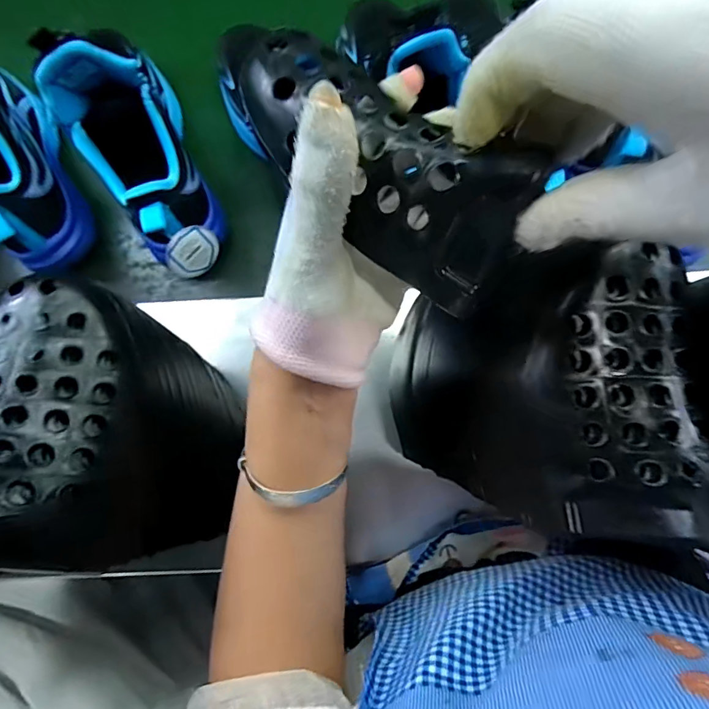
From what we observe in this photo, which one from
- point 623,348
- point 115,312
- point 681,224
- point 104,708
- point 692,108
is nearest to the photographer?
point 692,108

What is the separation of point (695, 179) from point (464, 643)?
221mm

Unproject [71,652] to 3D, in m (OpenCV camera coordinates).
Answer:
(-0.257, 0.271, 0.430)

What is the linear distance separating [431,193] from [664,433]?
144 millimetres

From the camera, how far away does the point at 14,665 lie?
0.416m

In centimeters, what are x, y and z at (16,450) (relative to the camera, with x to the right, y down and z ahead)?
(-14.6, 4.1, 20.5)

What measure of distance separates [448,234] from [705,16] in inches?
3.49

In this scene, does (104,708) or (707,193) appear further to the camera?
(104,708)

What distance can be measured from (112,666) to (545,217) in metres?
0.525

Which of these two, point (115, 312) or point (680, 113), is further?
point (115, 312)

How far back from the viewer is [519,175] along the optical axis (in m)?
0.158

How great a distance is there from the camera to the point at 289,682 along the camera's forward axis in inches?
9.59

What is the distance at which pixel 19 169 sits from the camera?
39.1 cm

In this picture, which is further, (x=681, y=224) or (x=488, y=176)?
(x=488, y=176)

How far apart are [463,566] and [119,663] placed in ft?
1.107

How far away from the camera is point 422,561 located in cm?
37.6

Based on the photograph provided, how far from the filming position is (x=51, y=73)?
1.089ft

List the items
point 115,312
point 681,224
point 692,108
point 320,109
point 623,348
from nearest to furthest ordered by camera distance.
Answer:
point 692,108 → point 681,224 → point 320,109 → point 623,348 → point 115,312

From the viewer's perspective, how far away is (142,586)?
51.3 cm

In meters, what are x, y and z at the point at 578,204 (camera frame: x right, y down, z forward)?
(0.070, -0.047, 0.149)

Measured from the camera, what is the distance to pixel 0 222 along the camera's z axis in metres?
0.367

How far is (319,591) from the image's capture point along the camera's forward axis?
0.873 ft

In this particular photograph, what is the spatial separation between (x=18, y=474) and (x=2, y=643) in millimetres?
343
